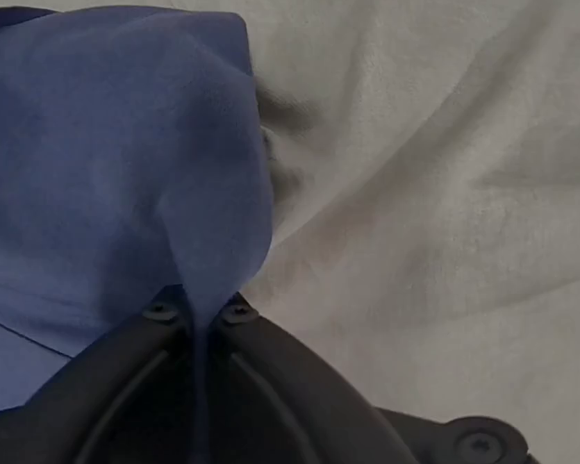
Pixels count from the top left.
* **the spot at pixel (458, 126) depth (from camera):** 17.4 centimetres.
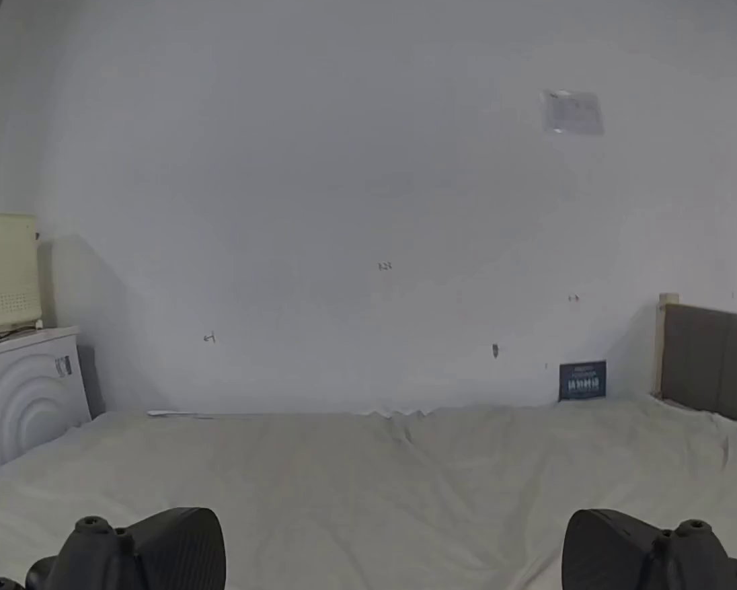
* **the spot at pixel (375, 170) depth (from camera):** 119.2 centimetres.
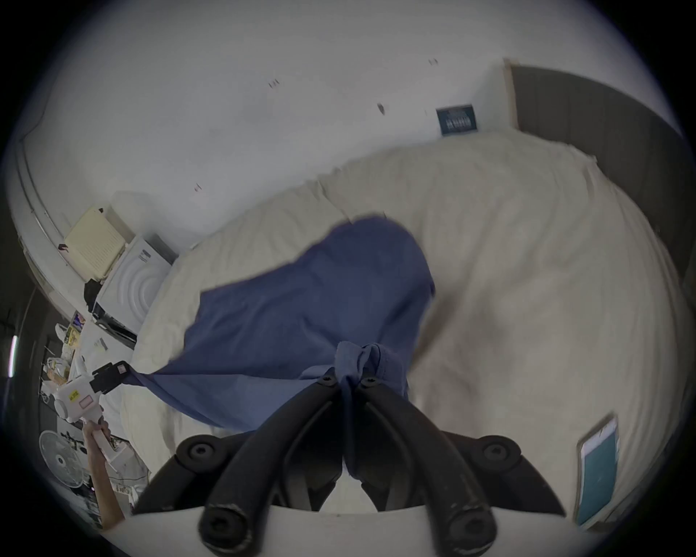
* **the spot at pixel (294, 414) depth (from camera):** 6.4 centimetres.
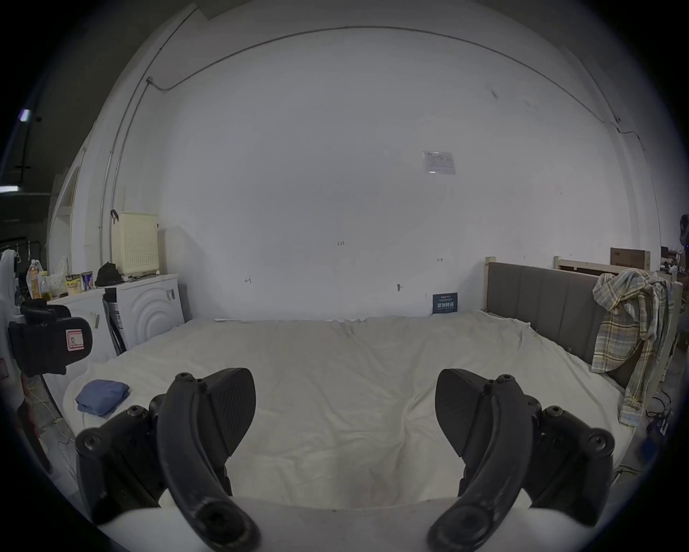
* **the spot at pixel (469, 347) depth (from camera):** 67.8 centimetres.
